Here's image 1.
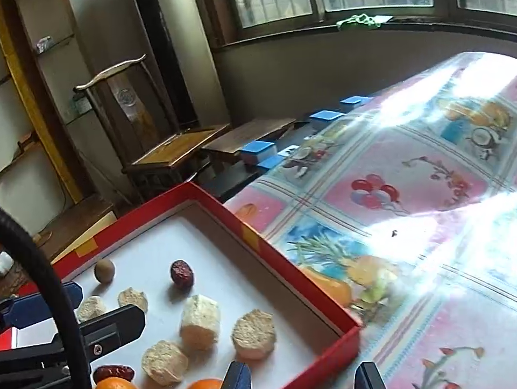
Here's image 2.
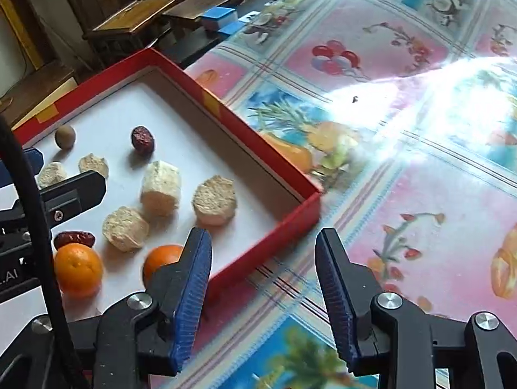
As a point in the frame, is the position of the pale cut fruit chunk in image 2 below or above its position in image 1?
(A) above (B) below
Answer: (A) above
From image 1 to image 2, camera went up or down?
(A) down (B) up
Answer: (A) down
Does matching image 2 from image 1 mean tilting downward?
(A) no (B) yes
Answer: (B) yes
